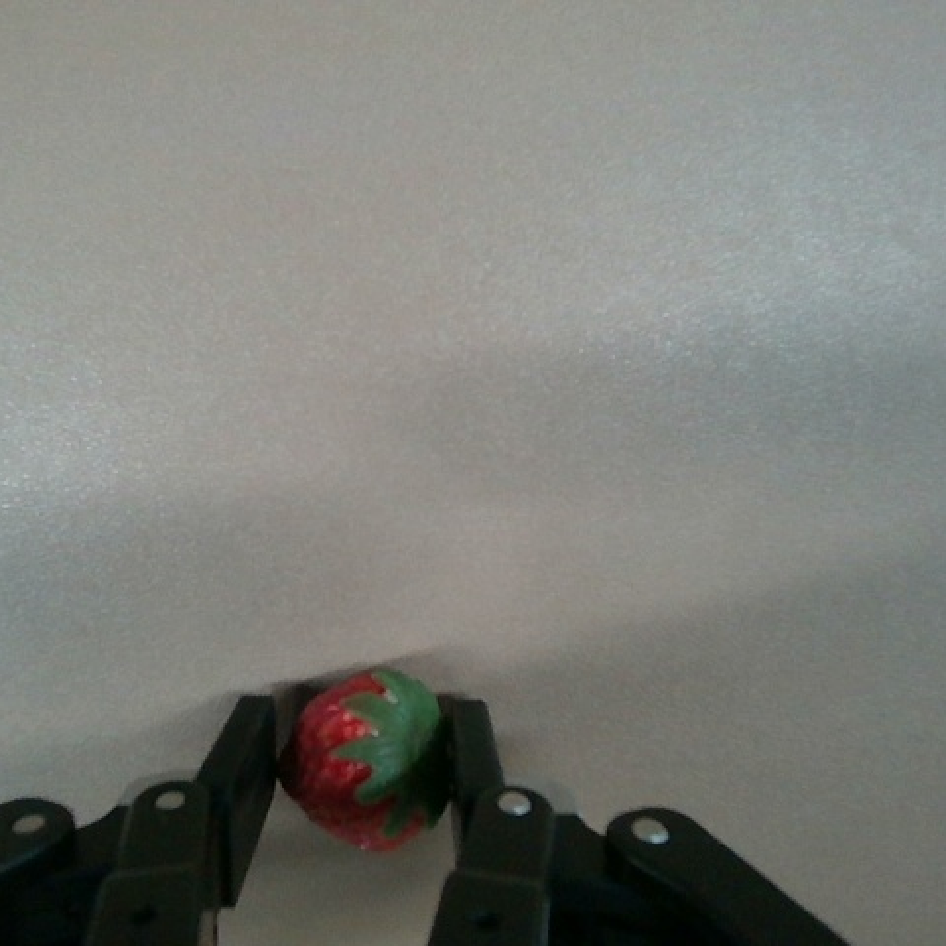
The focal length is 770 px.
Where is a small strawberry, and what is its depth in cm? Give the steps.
Pixel: (367, 761)
Edges: (335, 836), (414, 679)
Apparent span = sqrt((414 - 335)^2 + (836 - 679)^2) = 176 px
True span ≈ 3.2 cm
Depth = focal length * true span / apparent span = 770 * 3.2 / 176 = 14.0 cm
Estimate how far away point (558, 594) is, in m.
0.156
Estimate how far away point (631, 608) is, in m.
0.156
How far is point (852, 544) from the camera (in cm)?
15.5
